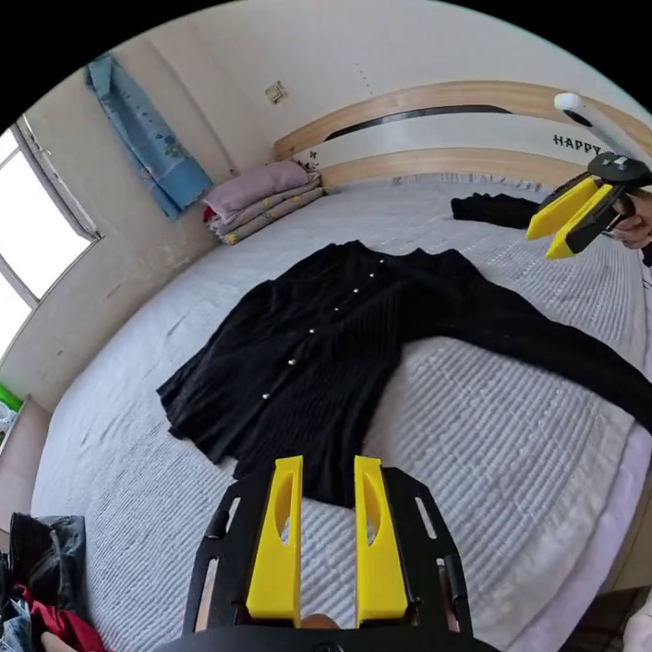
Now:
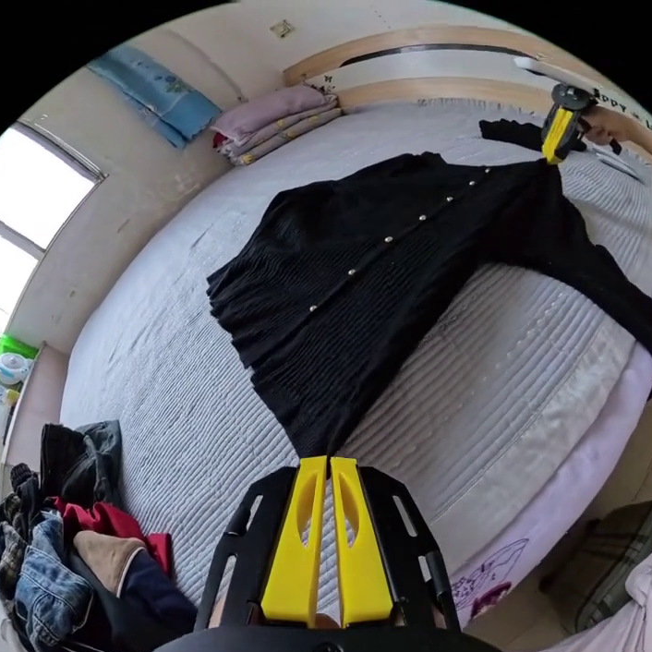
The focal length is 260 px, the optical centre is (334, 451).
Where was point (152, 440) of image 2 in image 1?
[111, 556]
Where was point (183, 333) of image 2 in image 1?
[144, 444]
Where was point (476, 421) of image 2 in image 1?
hidden
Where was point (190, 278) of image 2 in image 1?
[160, 374]
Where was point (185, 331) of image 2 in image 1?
[146, 441]
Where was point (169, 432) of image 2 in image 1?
[126, 554]
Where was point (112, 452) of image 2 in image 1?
[76, 554]
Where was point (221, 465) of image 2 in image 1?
[171, 609]
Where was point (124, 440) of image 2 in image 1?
[88, 543]
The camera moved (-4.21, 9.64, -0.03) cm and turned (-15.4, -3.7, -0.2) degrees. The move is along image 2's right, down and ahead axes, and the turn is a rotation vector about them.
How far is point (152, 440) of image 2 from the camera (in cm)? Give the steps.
Same point in image 1: (111, 556)
Lens distortion: too large to triangulate
Depth: about 36.9 cm
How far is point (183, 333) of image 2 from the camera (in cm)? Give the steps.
Same point in image 1: (144, 444)
Lens distortion: too large to triangulate
Depth: about 42.2 cm
